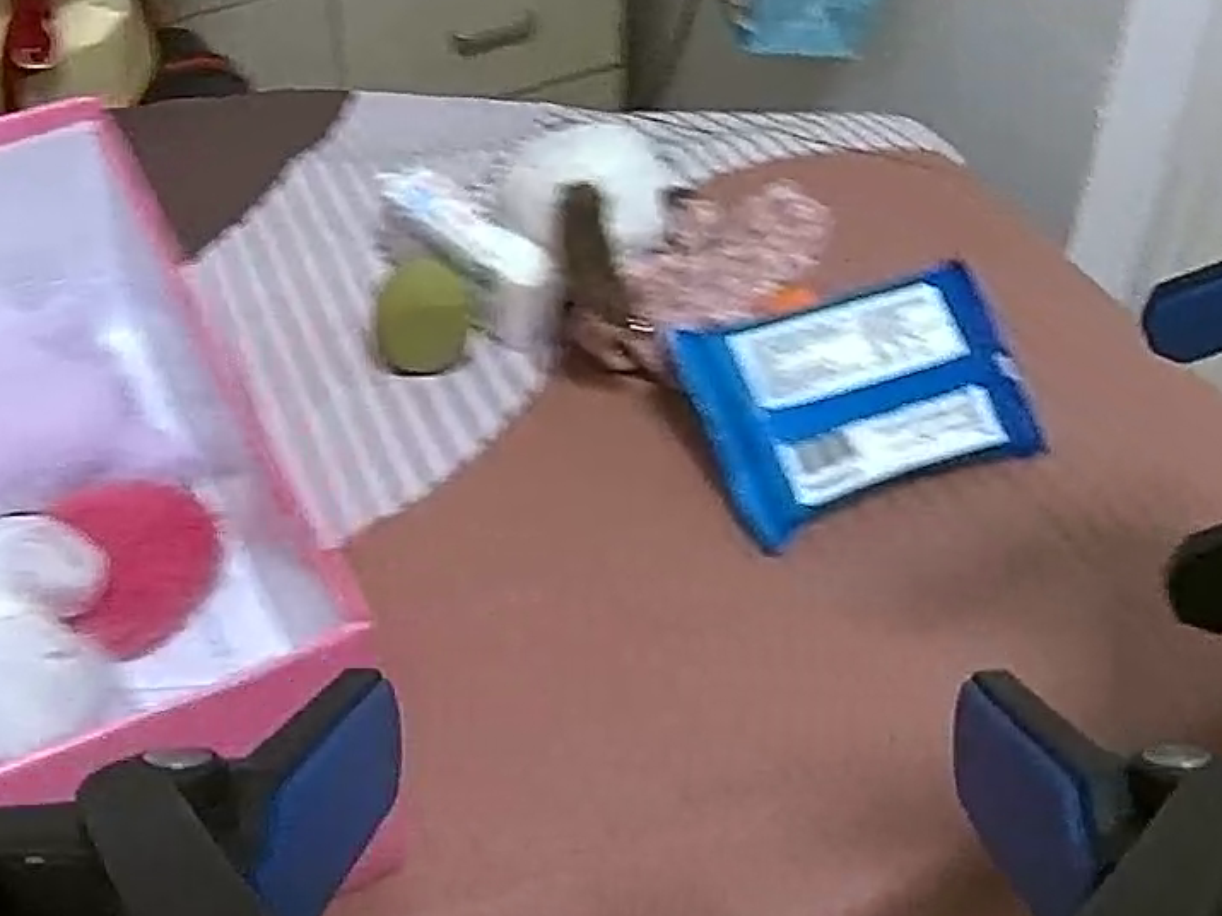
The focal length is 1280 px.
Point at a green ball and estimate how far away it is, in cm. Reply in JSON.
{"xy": [423, 317], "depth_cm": 48.2}
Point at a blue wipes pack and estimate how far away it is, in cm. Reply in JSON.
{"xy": [857, 395], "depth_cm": 46.2}
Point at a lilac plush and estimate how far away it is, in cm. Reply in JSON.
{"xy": [33, 409], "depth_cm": 41.7}
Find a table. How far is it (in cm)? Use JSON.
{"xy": [737, 710], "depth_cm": 39.0}
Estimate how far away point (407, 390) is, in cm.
49.4
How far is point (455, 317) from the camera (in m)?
0.488
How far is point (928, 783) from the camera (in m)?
0.370
